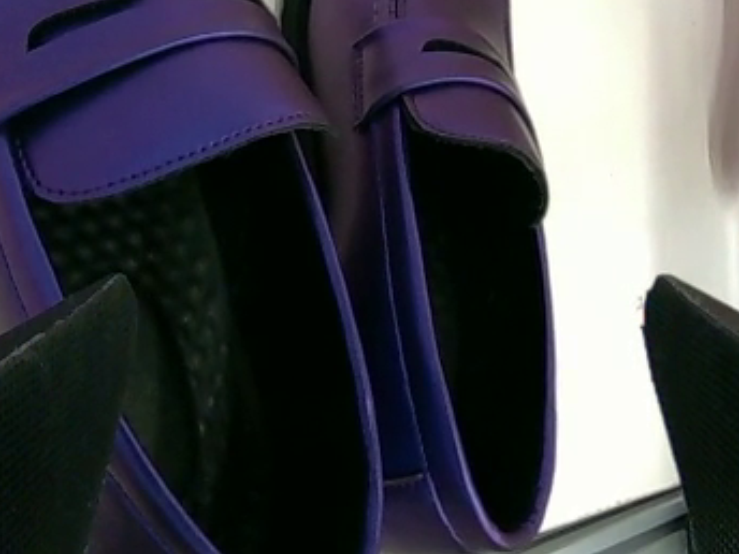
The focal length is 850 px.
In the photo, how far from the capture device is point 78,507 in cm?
13.0

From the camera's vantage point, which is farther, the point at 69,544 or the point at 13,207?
the point at 13,207

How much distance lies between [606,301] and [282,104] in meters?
0.308

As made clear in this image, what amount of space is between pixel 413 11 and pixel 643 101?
0.842 ft

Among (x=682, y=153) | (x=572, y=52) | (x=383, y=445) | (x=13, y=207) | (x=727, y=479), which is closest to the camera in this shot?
(x=727, y=479)

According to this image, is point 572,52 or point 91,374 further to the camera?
point 572,52

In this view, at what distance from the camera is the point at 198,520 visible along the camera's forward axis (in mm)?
241

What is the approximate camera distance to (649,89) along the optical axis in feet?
1.631

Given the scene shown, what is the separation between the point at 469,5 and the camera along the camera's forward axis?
0.297 meters

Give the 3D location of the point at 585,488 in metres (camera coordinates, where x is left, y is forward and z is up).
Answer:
(-0.112, 0.443, -0.109)

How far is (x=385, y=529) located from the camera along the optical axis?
0.250m

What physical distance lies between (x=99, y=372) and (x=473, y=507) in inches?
5.00

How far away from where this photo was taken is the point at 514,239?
30.5 cm

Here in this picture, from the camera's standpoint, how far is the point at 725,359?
11.8 centimetres

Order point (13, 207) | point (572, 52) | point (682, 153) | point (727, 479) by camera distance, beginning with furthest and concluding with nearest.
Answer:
point (682, 153), point (572, 52), point (13, 207), point (727, 479)

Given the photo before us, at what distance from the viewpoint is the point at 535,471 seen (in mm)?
264

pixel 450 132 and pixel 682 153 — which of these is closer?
pixel 450 132

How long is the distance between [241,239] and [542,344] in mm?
109

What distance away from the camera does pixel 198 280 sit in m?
0.254

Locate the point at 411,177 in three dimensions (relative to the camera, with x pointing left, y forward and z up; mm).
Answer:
(-13, 258, 31)

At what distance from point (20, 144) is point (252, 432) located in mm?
110

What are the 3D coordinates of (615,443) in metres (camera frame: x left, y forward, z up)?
(-0.134, 0.462, -0.090)

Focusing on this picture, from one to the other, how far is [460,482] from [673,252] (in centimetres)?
32.8
